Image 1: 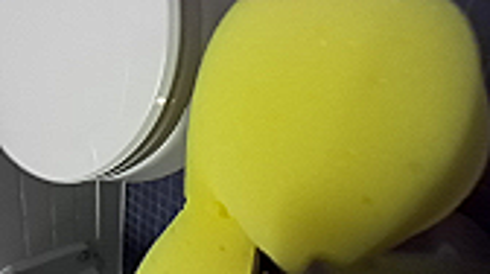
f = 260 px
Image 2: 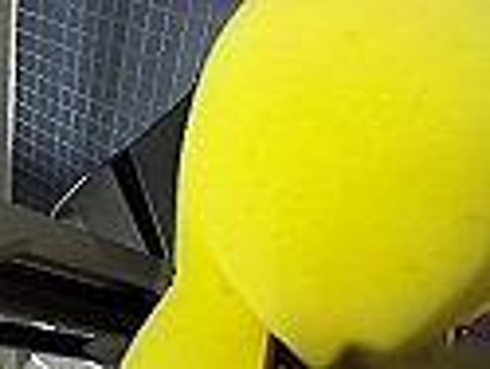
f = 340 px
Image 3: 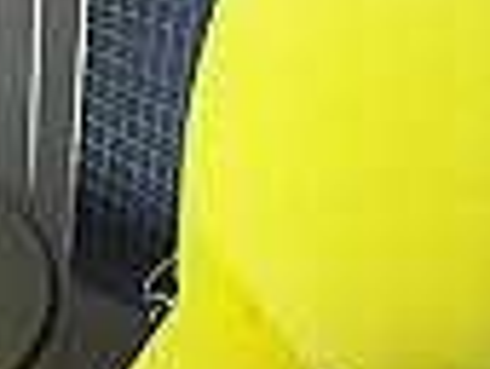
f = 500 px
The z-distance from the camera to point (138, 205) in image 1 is 104.2 centimeters.
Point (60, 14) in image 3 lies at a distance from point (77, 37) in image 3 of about 6.7 centimeters.
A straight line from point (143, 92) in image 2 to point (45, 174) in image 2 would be 49.9 centimeters long.
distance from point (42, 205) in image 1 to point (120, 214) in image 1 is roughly 32.8 centimeters
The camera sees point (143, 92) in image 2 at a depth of 83.4 centimeters.
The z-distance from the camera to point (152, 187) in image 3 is 111.4 centimeters.
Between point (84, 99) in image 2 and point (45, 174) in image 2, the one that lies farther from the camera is point (45, 174) in image 2.
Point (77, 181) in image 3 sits 129.8 centimeters from the camera.
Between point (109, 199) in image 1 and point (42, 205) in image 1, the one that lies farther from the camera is point (109, 199) in image 1.
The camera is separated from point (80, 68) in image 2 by 91.1 centimeters.
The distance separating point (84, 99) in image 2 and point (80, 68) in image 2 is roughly 8.1 centimeters.
